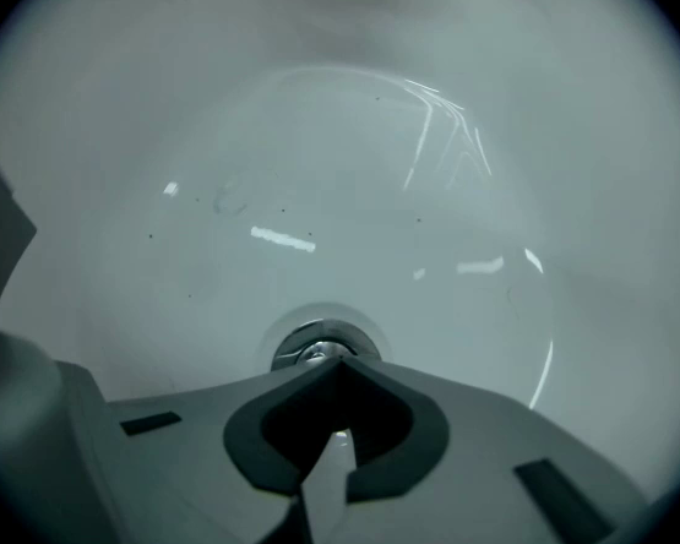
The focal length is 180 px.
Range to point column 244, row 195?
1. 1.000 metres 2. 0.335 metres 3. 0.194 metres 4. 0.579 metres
3.
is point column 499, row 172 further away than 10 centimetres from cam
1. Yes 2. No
1.
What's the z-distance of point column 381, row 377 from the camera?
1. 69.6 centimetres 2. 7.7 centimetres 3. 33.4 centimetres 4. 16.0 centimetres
2.
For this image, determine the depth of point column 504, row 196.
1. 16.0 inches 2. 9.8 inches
2.
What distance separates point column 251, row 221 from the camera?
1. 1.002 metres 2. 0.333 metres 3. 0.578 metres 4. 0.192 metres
4.
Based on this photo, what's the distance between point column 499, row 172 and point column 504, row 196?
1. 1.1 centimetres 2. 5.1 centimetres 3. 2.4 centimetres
2.
